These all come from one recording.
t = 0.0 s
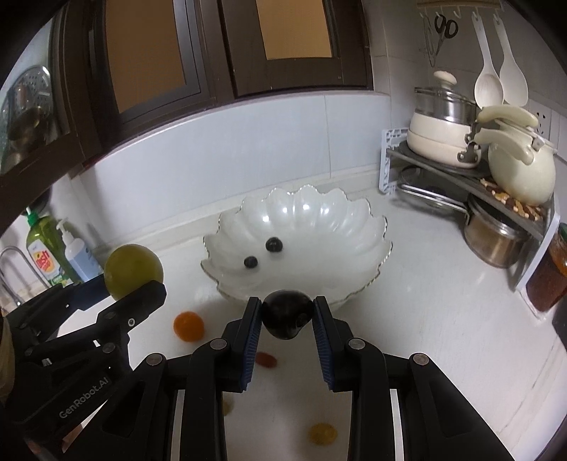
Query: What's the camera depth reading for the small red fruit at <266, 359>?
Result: Around 23.4 centimetres.
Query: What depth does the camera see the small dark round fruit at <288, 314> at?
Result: Around 11.0 centimetres.
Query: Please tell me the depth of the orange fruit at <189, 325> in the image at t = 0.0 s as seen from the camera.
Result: Around 25.8 centimetres.
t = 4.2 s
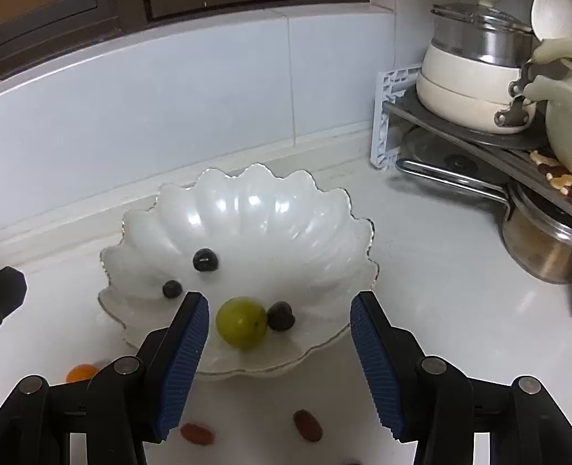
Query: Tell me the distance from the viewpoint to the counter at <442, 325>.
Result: Around 32.8 centimetres.
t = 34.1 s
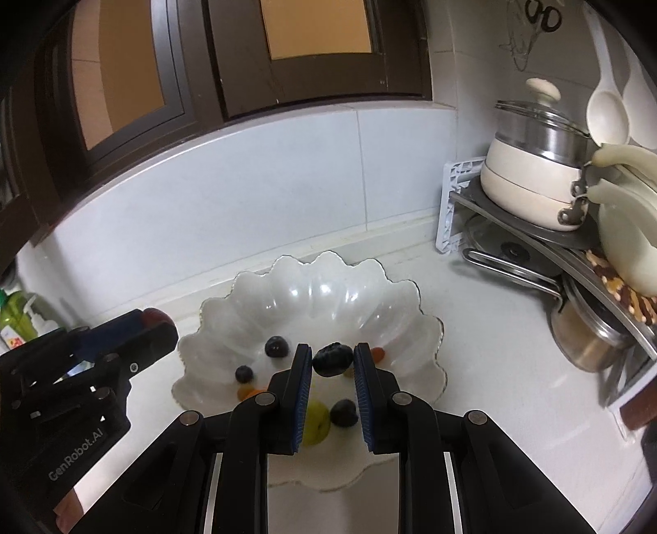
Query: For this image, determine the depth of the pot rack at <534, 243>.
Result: Around 22.4 centimetres.
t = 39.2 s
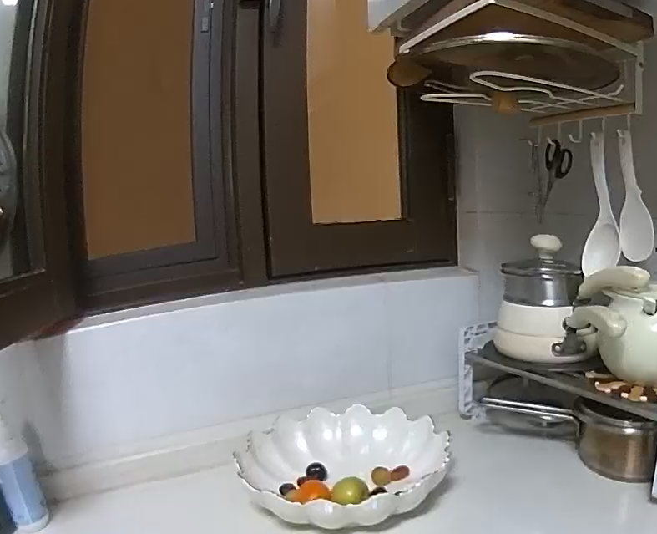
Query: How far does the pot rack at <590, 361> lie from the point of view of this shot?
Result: Around 68.2 centimetres.
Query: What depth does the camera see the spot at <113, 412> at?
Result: Around 71.4 centimetres.
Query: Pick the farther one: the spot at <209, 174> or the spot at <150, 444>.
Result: The spot at <209, 174>.
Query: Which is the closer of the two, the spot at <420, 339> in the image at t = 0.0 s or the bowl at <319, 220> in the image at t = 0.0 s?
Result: The spot at <420, 339> in the image at t = 0.0 s.
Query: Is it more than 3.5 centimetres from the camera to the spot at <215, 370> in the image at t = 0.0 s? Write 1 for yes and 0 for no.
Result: 1
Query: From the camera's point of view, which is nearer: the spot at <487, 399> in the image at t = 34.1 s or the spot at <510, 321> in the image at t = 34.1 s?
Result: The spot at <487, 399> in the image at t = 34.1 s.
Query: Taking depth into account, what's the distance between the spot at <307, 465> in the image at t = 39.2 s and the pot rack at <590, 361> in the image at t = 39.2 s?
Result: Around 44.9 centimetres.
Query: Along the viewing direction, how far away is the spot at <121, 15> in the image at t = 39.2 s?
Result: Around 81.9 centimetres.
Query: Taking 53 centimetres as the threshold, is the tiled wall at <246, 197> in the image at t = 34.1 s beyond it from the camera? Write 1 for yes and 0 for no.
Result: 0
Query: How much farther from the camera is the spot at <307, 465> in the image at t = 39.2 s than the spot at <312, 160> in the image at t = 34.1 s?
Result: 39.4 centimetres.
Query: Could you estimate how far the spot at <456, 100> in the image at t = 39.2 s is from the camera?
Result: Around 73.6 centimetres.
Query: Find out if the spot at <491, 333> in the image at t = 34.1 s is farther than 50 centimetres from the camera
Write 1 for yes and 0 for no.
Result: 0
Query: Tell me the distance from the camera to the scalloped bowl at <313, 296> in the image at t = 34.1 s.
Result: Around 33.9 centimetres.
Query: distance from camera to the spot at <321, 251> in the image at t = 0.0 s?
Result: Around 36.8 centimetres.
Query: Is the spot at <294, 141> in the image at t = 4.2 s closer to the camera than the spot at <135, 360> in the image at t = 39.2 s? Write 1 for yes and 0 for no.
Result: 1
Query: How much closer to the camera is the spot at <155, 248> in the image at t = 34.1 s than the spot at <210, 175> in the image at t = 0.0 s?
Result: 10.5 centimetres.
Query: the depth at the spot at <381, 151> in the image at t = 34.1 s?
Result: Around 33.4 centimetres.
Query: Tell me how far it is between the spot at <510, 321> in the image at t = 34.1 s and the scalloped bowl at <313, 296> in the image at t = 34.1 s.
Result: Around 28.6 centimetres.
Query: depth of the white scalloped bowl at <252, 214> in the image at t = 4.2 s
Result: Around 43.5 centimetres.
